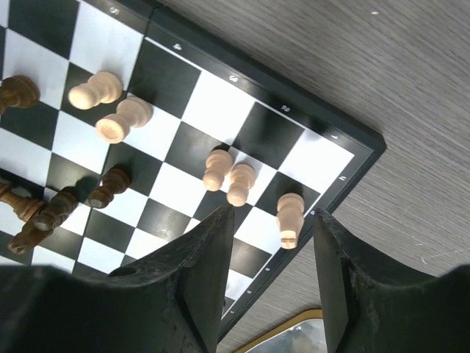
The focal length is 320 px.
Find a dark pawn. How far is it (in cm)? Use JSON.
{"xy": [114, 180], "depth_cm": 19.5}
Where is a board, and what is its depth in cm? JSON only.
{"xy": [229, 107], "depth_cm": 17.5}
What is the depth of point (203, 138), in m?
0.19
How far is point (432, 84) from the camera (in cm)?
17.7
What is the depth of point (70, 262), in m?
0.25
